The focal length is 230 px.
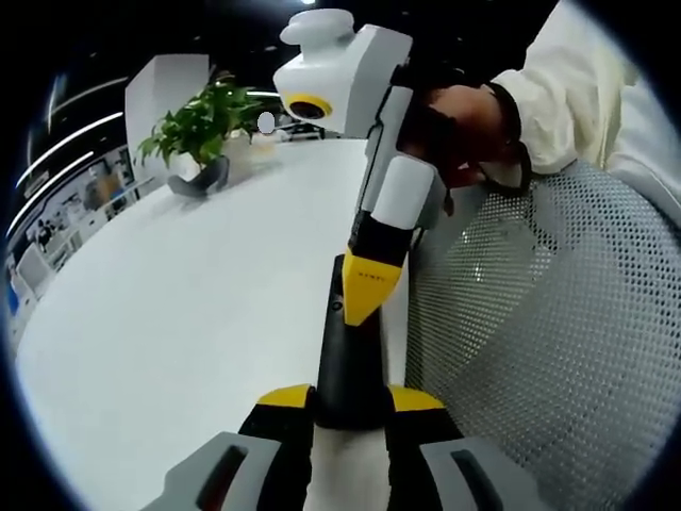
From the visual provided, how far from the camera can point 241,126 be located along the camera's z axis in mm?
459

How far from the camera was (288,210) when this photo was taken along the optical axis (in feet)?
1.101

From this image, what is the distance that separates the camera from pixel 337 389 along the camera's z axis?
10.3cm

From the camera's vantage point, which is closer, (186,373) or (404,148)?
(404,148)

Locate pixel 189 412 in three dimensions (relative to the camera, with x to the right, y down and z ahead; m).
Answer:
(-0.110, 0.095, 0.100)

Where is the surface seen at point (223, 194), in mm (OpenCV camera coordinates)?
(-301, -185, 442)

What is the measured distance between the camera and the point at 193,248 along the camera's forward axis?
25.9 centimetres

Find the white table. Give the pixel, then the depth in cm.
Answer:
(192,277), 21.0 cm

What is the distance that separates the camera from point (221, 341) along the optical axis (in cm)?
15.0

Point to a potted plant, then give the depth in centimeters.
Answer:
(202,133), 38.8 centimeters

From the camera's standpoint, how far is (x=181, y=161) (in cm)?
44.5

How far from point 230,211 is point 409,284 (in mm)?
334

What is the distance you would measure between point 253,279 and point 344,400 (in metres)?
0.154

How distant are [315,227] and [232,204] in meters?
0.218

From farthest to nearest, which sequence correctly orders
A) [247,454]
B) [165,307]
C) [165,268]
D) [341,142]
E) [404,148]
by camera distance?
[341,142] → [165,268] → [165,307] → [404,148] → [247,454]

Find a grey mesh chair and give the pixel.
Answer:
(553, 319)

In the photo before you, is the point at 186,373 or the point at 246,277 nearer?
the point at 186,373

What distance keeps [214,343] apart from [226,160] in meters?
0.502

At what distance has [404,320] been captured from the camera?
16.8 cm

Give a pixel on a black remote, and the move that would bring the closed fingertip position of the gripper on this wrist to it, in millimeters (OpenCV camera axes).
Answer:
[346,362], offset (-1, -3, -11)

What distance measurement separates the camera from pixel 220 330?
0.520 feet
